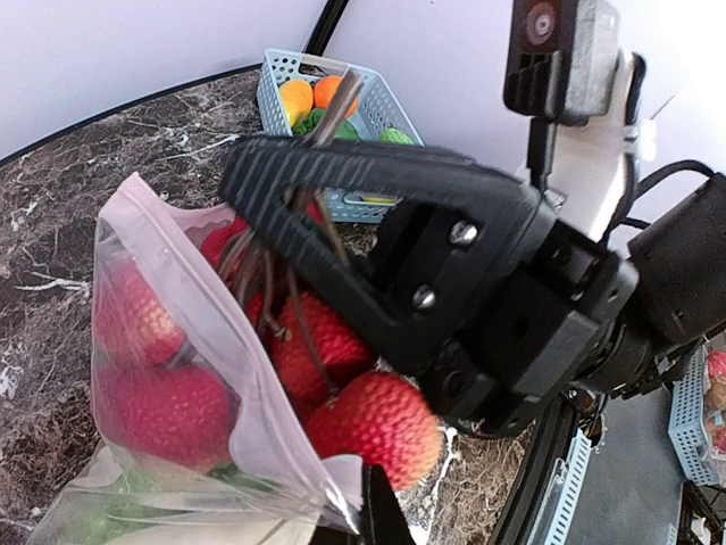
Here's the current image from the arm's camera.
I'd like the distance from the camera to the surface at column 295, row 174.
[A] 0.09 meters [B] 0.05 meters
[A] 0.09 meters
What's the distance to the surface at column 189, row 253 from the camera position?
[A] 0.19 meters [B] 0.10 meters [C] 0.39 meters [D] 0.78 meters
[B] 0.10 meters
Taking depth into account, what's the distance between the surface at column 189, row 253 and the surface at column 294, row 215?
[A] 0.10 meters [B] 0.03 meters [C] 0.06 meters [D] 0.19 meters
[B] 0.03 meters
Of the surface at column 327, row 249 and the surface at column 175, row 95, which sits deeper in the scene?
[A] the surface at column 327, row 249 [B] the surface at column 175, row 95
[B] the surface at column 175, row 95
